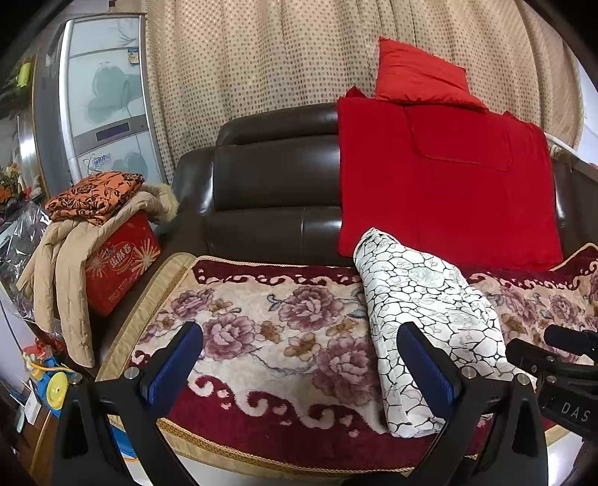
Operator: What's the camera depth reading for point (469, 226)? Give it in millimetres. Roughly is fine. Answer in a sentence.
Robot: Along the camera's viewing axis, point (469, 226) is 539 mm out.
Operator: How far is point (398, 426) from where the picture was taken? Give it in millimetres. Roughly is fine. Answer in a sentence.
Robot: In this image, the depth of point (398, 426) is roughly 195 mm.
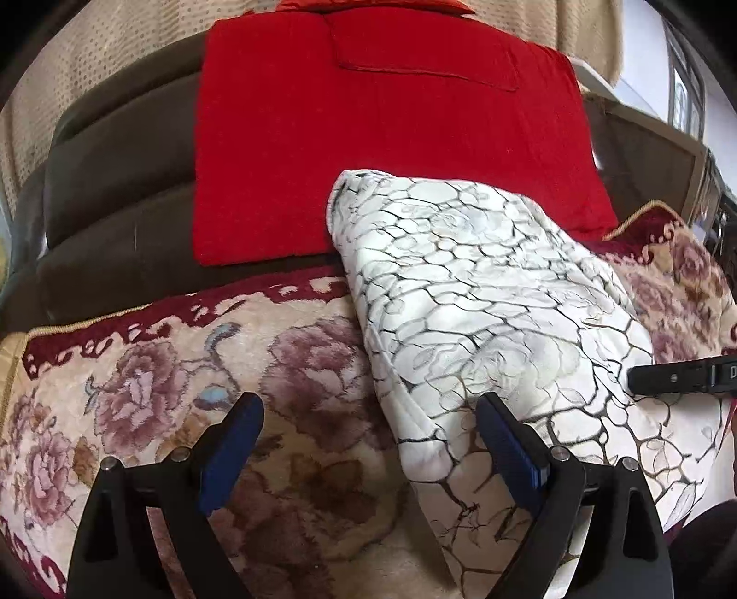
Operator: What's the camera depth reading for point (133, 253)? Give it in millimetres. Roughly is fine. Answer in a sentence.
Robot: Along the camera's viewing axis, point (133, 253) is 327 mm out.
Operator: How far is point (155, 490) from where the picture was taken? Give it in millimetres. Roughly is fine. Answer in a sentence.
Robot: In this image, the depth of point (155, 490) is roughly 49 mm.
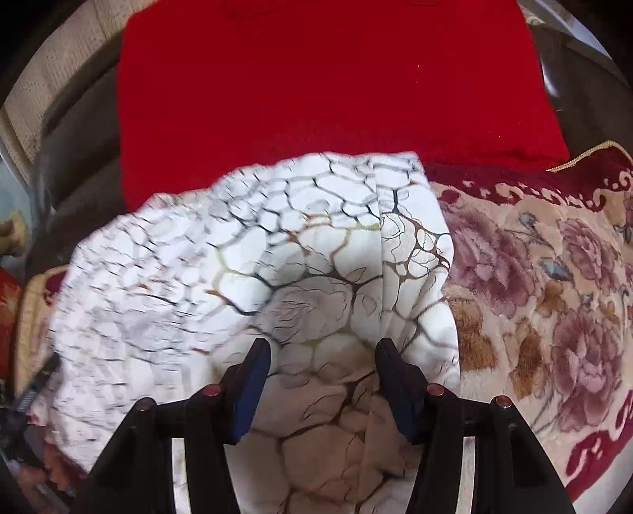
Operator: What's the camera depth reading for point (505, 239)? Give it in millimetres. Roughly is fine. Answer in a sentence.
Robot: Along the camera's viewing axis, point (505, 239) is 200 mm out.
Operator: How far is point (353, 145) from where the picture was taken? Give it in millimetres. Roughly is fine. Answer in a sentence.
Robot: In this image, the depth of point (353, 145) is roughly 317 mm.
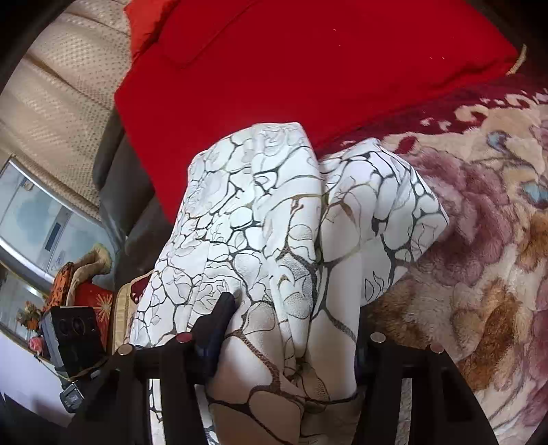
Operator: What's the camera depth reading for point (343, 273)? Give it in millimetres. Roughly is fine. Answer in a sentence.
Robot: Along the camera's viewing axis, point (343, 273) is 84 mm out.
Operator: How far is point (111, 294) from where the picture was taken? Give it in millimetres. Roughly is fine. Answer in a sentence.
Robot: In this image, the depth of point (111, 294) is roughly 674 mm.
